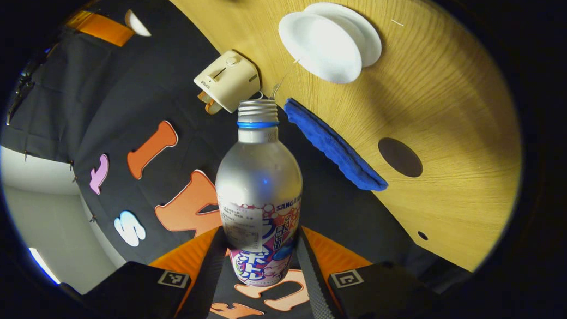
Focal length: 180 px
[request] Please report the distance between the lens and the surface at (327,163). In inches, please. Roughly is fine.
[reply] 22 in
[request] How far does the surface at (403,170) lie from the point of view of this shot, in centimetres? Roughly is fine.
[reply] 25 cm
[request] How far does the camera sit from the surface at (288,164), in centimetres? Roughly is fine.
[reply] 10 cm
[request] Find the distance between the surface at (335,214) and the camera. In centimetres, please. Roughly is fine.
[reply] 52 cm
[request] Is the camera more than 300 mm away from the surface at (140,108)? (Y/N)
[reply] Y
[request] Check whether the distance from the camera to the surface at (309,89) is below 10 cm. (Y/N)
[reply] N
